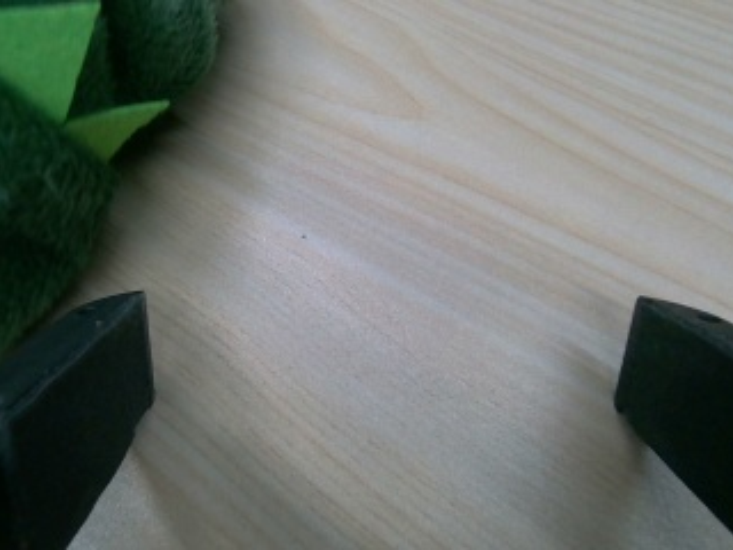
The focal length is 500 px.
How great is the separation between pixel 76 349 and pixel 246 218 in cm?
5.9

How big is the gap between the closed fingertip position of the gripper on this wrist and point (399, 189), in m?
0.030

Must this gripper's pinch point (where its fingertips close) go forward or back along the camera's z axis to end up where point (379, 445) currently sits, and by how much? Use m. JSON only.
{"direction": "back", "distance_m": 0.019}

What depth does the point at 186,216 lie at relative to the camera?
4.51 inches

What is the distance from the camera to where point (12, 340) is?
0.084m

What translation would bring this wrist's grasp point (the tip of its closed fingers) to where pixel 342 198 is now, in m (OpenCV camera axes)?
(-0.007, -0.025, 0.007)

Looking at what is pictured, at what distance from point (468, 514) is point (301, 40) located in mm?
130

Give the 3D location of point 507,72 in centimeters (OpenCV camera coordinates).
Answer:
(3.9, -5.7, 14.3)

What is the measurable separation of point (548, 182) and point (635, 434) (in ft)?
0.198

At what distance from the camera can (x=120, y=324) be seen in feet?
0.232

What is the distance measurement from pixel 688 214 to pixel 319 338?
93mm

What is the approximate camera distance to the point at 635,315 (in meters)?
0.082

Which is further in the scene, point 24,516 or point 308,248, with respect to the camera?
point 308,248

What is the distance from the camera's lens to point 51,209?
0.090m

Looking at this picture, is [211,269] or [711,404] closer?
[711,404]

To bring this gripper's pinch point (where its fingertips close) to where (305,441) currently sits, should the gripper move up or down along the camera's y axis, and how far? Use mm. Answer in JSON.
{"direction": "down", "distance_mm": 25}

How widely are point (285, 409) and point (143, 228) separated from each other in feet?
0.177

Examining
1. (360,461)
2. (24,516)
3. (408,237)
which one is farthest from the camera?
(408,237)

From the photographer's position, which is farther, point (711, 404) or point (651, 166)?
point (651, 166)

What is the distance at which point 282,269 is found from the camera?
0.361ft

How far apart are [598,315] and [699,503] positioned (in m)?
0.038

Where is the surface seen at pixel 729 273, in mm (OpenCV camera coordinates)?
(81, 0, 116)

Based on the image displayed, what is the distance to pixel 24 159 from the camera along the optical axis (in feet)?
0.267

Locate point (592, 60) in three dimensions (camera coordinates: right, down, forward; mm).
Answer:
(64, -61, 146)

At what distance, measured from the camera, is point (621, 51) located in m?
0.149

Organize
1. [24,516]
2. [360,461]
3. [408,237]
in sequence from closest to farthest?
[24,516], [360,461], [408,237]

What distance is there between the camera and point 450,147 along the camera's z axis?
5.07 inches
